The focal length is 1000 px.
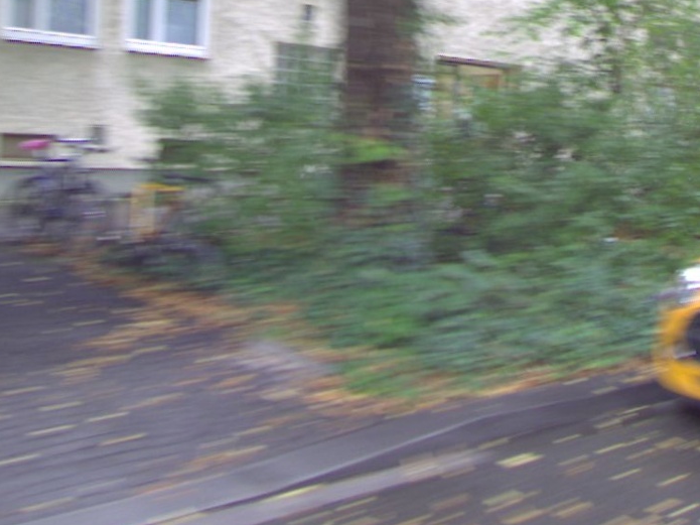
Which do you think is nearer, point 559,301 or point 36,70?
point 559,301

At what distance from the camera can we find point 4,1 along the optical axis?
13.1 m

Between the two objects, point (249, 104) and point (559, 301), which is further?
point (249, 104)

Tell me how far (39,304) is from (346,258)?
7.74 ft

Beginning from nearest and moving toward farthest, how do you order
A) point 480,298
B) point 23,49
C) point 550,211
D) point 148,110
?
1. point 480,298
2. point 550,211
3. point 148,110
4. point 23,49

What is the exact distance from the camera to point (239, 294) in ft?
23.3

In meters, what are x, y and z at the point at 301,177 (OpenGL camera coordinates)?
(-0.34, 0.60, -7.22)

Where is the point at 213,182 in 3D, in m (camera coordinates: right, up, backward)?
(-1.13, 0.64, -8.28)

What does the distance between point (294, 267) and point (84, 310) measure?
1.60 metres

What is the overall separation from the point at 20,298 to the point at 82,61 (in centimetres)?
723

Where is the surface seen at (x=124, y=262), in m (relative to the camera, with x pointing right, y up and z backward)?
(-1.87, 0.01, -8.39)

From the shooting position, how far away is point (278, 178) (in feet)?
29.2

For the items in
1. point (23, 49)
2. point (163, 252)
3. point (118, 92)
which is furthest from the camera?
point (118, 92)

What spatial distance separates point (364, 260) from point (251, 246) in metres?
2.24

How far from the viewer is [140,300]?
24.2 feet

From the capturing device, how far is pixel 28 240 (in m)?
10.1

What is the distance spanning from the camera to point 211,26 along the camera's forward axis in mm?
15005

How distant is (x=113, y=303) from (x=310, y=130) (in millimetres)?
1853

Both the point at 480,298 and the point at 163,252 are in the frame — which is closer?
the point at 480,298

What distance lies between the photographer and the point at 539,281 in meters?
7.02

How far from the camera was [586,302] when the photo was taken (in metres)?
6.99

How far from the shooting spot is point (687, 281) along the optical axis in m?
5.59

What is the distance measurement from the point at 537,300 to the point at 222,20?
31.5 feet
